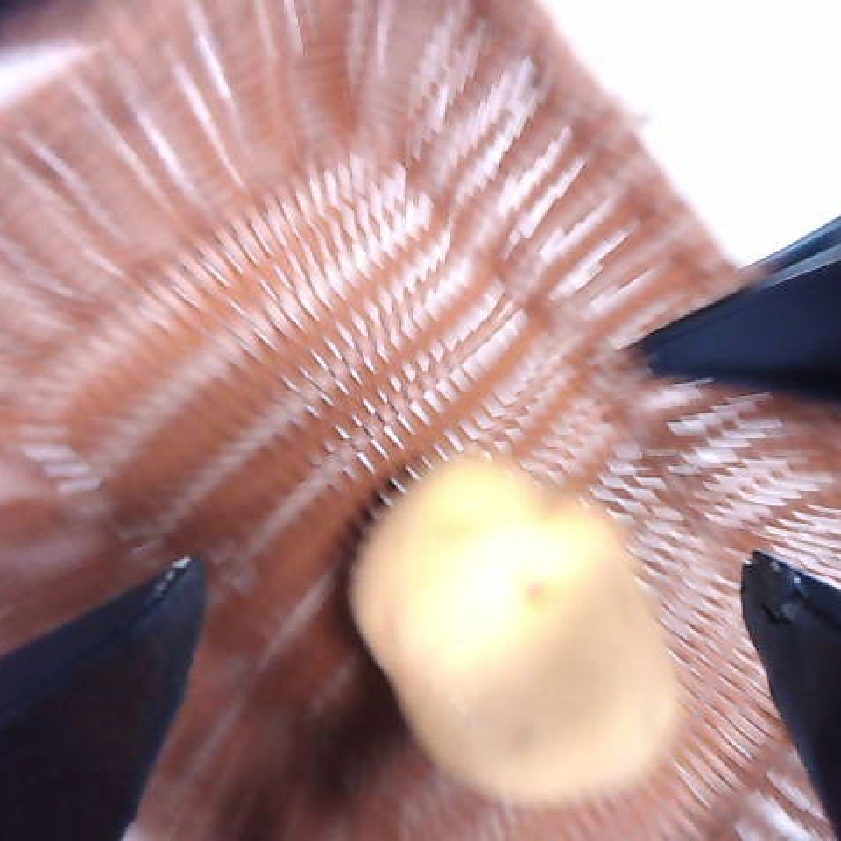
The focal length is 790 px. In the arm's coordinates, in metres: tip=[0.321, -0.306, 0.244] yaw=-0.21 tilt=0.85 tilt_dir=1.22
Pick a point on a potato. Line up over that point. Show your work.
Potato: at (508, 675)
Where the gripper would land: (444, 643)
Gap right in the picture ≈ 0.014 m
Gap up in the picture ≈ -0.006 m
Picture right, in the arm's axes = (cos(yaw), sin(yaw)) = (cos(-0.21), sin(-0.21)) = (0.978, -0.208)
Picture up, in the arm's axes = (-sin(yaw), cos(yaw)) = (0.208, 0.978)
Move = gap right × picture right + gap up × picture up = 0.014 × (0.978, -0.208) + (-0.006) × (0.208, 0.978) = (0.012, -0.009) m
New position = tip + move = (0.321, -0.306) + (0.012, -0.009) = (0.333, -0.315) m
Length of the move = √(0.012² + (-0.009)²) = 0.015 m
Lined up to begin with (within 0.02 m)? 0.015 < 0.02, so yes
